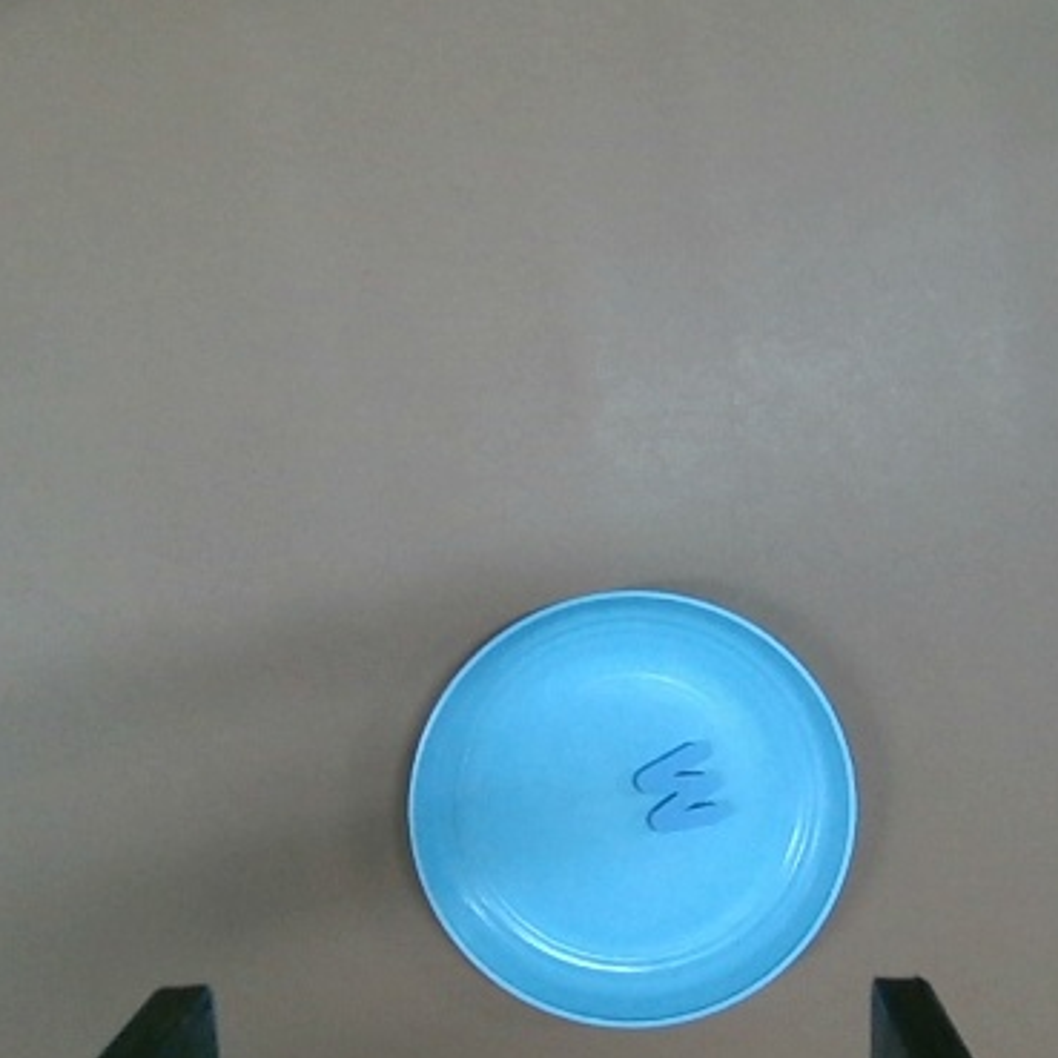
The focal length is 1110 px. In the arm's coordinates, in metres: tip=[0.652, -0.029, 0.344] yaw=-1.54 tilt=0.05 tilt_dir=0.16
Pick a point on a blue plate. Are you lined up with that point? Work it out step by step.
Blue plate: at (635, 781)
Where the gripper would land: (593, 676)
Gap right in the picture: about 0.018 m
Gap up in the picture: about -0.048 m
Picture right, in the arm's axes = (cos(yaw), sin(yaw)) = (cos(-1.54), sin(-1.54)) = (0.031, -1.000)
Picture up, in the arm's axes = (-sin(yaw), cos(yaw)) = (1.000, 0.031)
Move = gap right * picture right + gap up * picture up = 0.018 * (0.031, -1.000) + (-0.048) * (1.000, 0.031) = (-0.047, -0.019) m
New position = tip + move = (0.652, -0.029) + (-0.047, -0.019) = (0.605, -0.048) m
Distance to move = sqrt((-0.047)^2 + (-0.019)^2) = 0.051 m
Lined up (within 0.02 m)? 0.051 >= 0.02, so no
